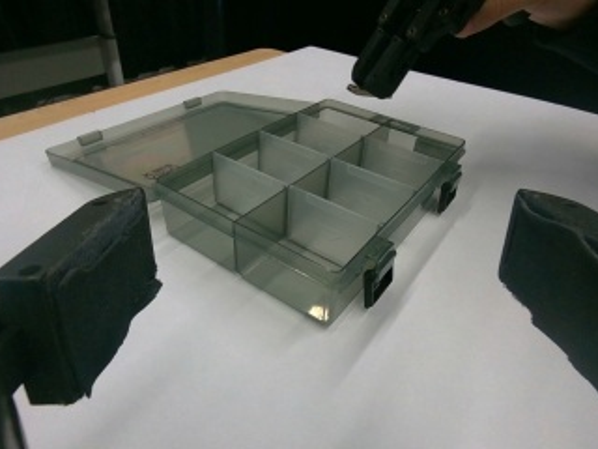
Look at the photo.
Would you say the surface at <378, 279> sits under 400 mm away from the camera?
yes
Would you say the surface at <440, 115> sits under 800 mm away from the camera?
yes
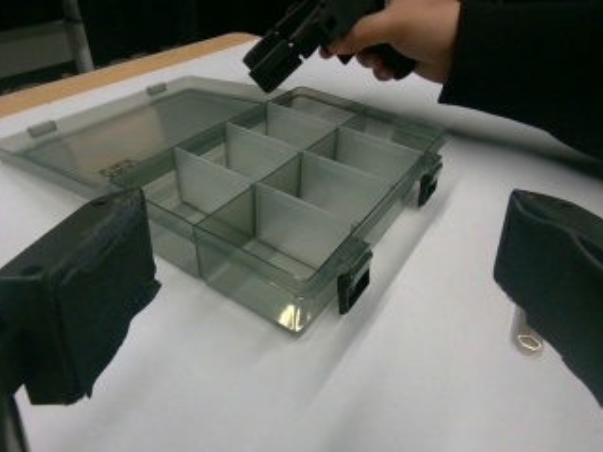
Would you say the surface at <577, 215> sits under 40 mm away from the camera?
no
Would you say the surface at <404, 405> sits under 370 mm away from the camera?
yes
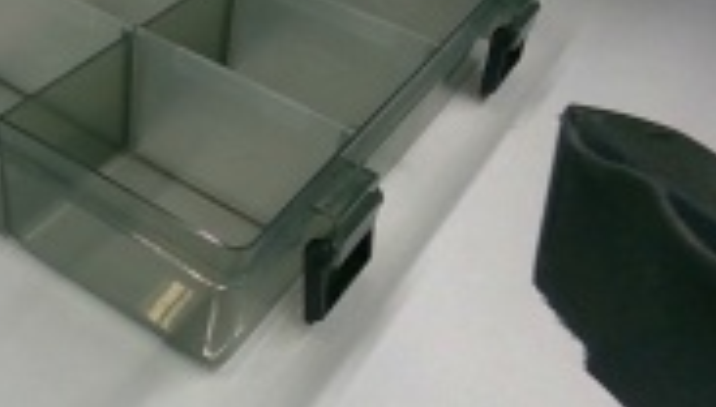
Would you say the surface at <361, 209> sits under 500 mm away from the camera?
yes
Would you say the surface at <162, 25> sits under 90 mm away from the camera?
no
